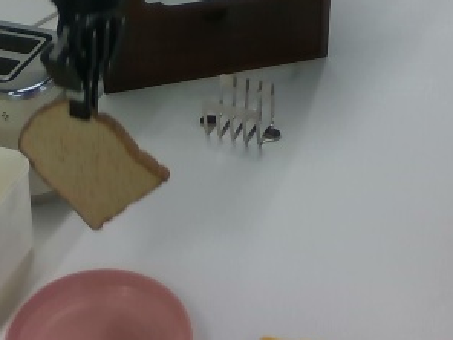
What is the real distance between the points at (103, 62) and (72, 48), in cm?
5.5
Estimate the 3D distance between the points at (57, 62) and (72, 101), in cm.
8.1
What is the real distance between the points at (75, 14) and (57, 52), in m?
0.040
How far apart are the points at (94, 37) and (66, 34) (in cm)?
2.9
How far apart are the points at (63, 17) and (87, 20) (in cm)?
2.7
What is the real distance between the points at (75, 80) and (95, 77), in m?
0.052
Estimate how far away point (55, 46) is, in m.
0.876
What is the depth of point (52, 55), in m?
0.871
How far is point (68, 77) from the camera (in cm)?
88.9
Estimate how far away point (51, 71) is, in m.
0.895
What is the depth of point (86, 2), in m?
0.864
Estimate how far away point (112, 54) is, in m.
0.957
